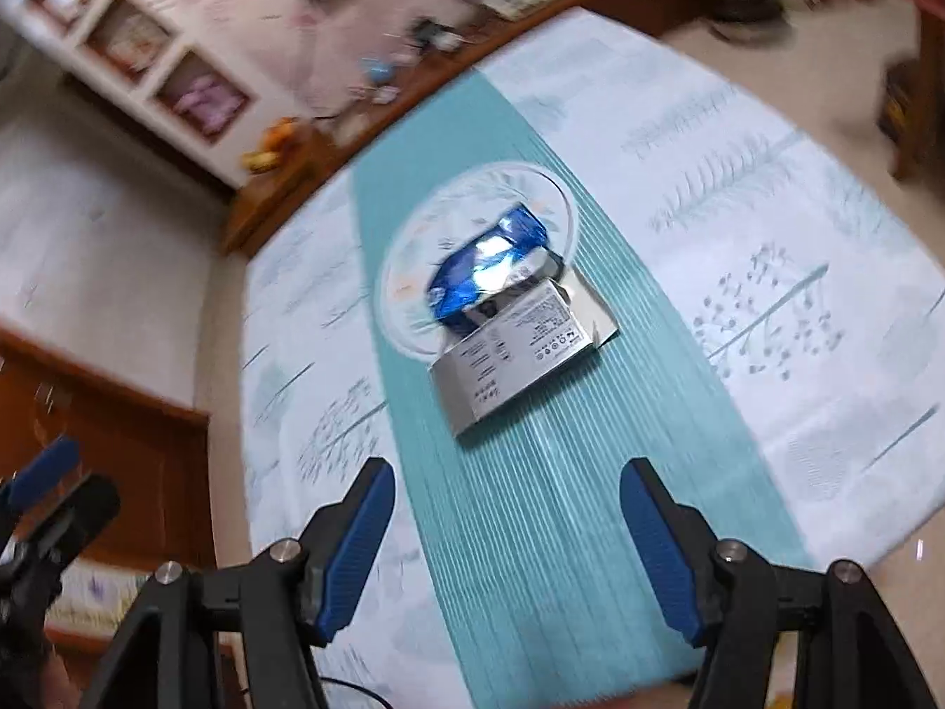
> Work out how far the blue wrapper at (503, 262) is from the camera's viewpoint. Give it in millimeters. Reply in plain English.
Along the camera's viewing axis, the blue wrapper at (503, 262) is 293 millimeters out.
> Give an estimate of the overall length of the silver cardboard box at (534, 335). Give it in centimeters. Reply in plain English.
The real-world length of the silver cardboard box at (534, 335) comes to approximately 11 centimeters.
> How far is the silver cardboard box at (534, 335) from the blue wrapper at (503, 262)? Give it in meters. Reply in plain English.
A string stretched from the silver cardboard box at (534, 335) to the blue wrapper at (503, 262) would measure 0.06 meters.
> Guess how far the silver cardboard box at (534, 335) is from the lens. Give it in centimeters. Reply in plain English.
The depth of the silver cardboard box at (534, 335) is 27 centimeters.
